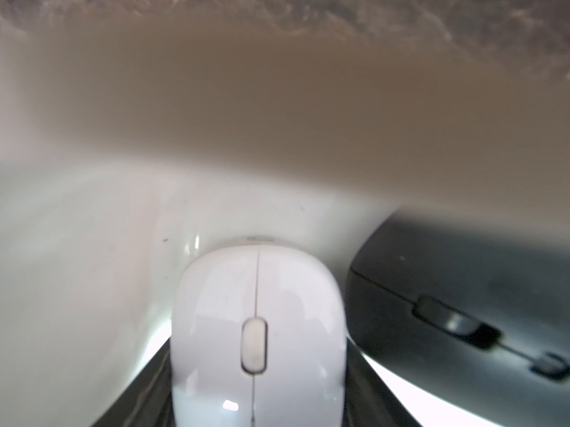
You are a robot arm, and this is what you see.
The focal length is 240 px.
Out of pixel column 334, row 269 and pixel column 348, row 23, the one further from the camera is pixel column 334, row 269.
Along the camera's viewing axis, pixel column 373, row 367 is 79 millimeters out.
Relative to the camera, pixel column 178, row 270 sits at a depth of 89 millimeters.
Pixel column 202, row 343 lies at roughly 68 millimeters from the camera.
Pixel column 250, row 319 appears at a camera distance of 70 millimeters.
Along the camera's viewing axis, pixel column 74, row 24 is 62 millimeters out.
